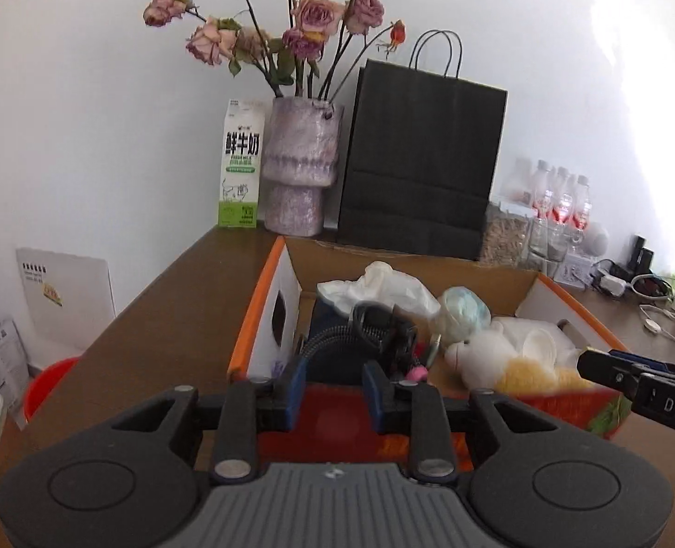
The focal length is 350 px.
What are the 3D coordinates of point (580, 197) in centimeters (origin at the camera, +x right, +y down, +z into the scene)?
(55.1, -17.8, 63.2)

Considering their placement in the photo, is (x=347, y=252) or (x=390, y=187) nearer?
(x=347, y=252)

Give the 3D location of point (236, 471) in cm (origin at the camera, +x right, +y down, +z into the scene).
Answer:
(-1.9, 3.8, 5.6)

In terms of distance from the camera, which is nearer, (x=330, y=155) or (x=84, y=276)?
(x=330, y=155)

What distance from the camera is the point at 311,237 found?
2.037 ft

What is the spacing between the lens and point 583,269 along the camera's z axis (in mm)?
583

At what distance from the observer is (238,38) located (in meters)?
0.425

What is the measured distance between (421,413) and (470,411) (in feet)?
0.066

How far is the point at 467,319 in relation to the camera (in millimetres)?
304

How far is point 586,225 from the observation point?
25.48 inches

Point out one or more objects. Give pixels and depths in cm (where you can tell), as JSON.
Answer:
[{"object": "brown wooden table", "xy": [162, 306], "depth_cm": 34.1}, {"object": "crumpled white plastic bag", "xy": [380, 283], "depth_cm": 28.1}, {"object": "coiled black cable", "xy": [374, 333]}]

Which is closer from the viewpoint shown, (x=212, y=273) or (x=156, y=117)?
(x=212, y=273)

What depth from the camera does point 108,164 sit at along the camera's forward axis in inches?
25.86

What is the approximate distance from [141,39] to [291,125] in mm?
456

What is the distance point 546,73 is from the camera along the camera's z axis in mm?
557

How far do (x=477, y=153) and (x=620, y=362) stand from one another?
490mm

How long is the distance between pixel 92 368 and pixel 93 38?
0.806 metres

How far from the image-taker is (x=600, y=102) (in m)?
0.566
